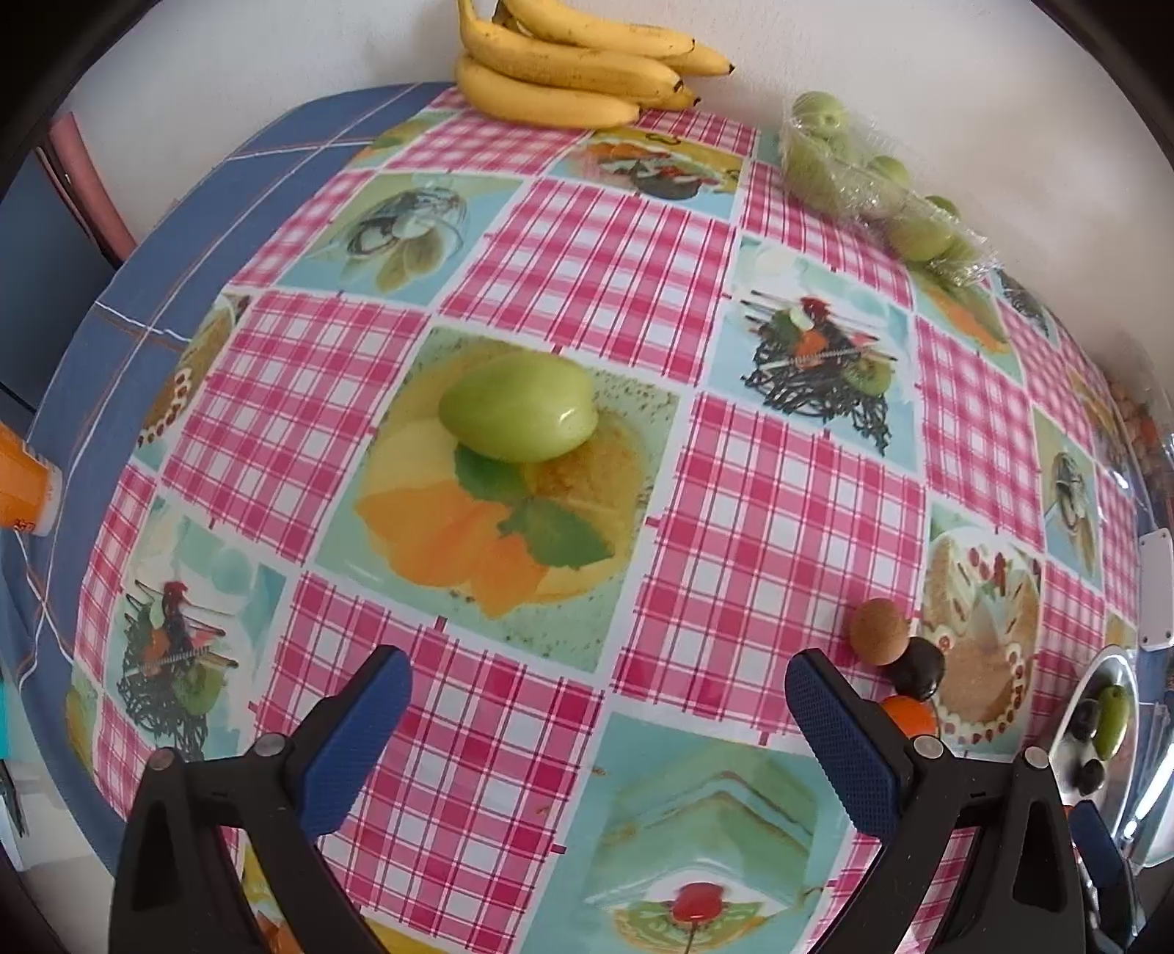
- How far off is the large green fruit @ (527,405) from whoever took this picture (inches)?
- 5.3 in
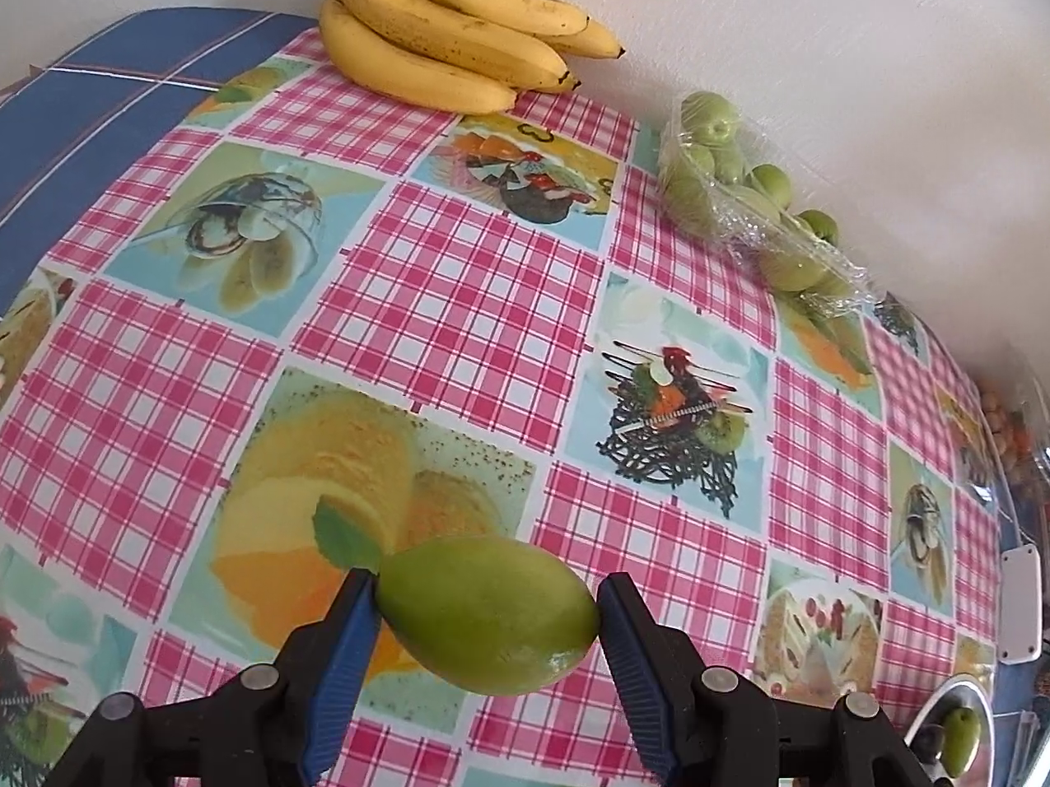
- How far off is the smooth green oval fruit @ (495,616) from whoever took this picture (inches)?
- 4.0 in
